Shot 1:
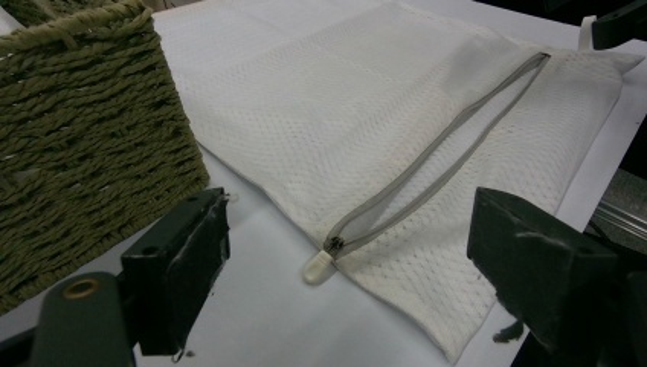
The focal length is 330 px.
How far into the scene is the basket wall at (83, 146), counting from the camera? Approximately 15.8 centimeters
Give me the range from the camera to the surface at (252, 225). Approximately 21.3 centimeters
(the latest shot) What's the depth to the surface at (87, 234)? Approximately 18.0 centimeters
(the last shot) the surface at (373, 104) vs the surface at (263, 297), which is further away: The surface at (373, 104)
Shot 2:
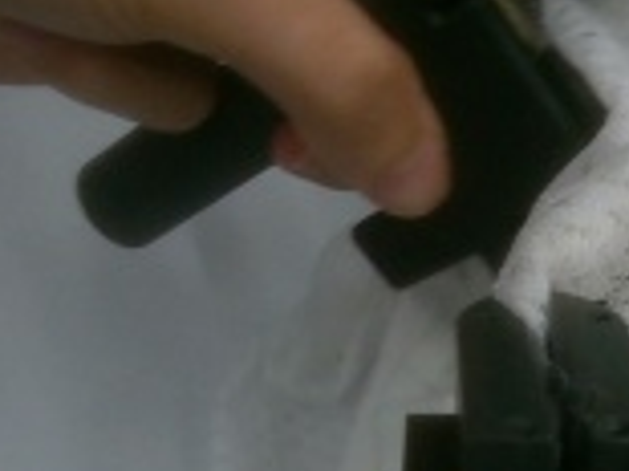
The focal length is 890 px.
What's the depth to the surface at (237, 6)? Approximately 13.7 centimeters
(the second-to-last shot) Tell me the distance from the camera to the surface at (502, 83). Approximately 35.1 centimeters
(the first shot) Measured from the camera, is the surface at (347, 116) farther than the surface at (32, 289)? Yes
